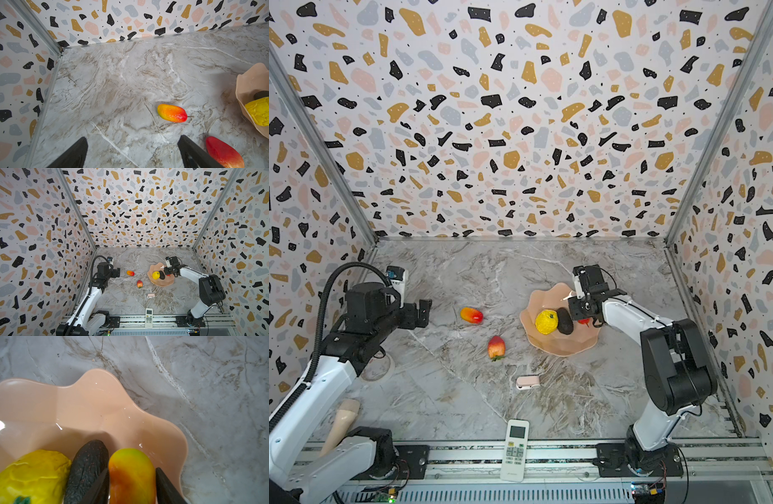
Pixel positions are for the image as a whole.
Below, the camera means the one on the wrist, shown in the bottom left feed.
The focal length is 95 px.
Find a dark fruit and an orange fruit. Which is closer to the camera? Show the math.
Dark fruit: at (90, 463), depth ≈ 10.6 cm
Orange fruit: at (129, 459), depth ≈ 8.4 cm
Depths: 8.4 < 10.6
Answer: orange fruit
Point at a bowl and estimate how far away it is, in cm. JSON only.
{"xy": [94, 401], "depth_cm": 11.4}
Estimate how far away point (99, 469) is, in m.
0.107
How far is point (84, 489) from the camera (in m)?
0.098
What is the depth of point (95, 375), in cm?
9.6
